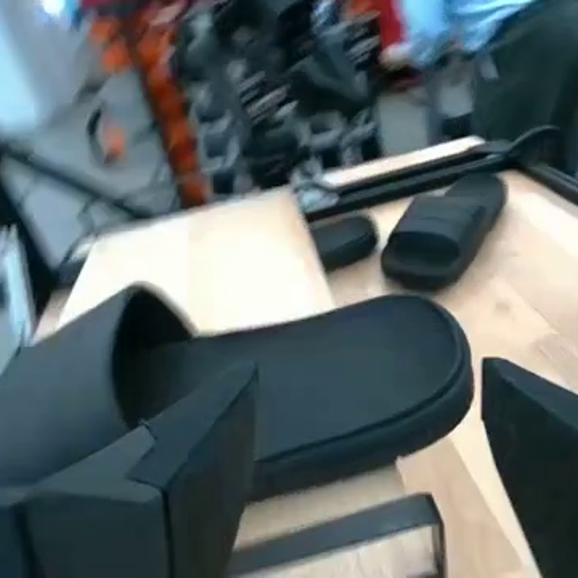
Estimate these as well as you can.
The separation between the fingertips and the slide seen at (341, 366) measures 11.6 cm.
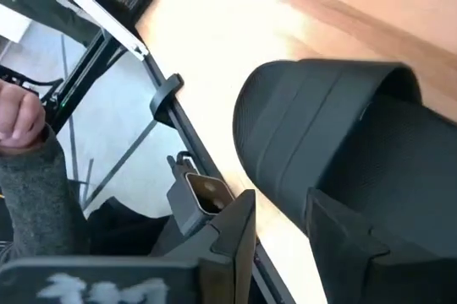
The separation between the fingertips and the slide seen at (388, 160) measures 10.3 cm.
